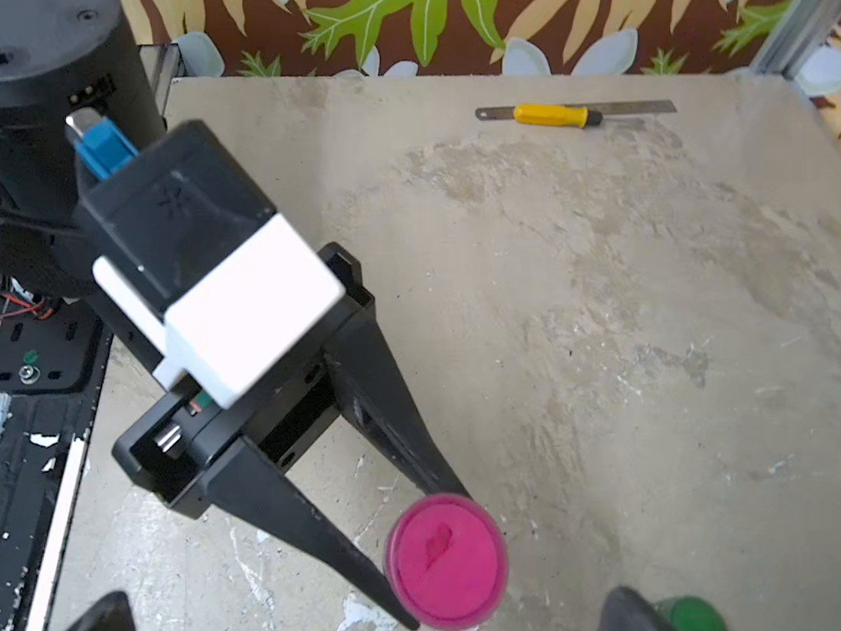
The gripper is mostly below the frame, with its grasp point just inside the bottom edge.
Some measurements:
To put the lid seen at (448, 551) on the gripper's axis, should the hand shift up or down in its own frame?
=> Down.
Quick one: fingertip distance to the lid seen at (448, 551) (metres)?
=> Around 0.053 m.
